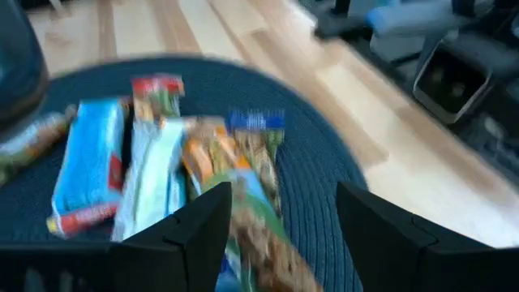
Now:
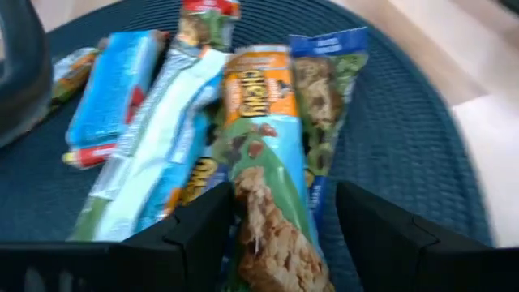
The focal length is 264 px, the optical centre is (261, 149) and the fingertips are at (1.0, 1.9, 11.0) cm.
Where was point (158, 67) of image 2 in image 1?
[127, 135]
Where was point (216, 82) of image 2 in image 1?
[182, 149]
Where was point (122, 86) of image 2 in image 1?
[99, 154]
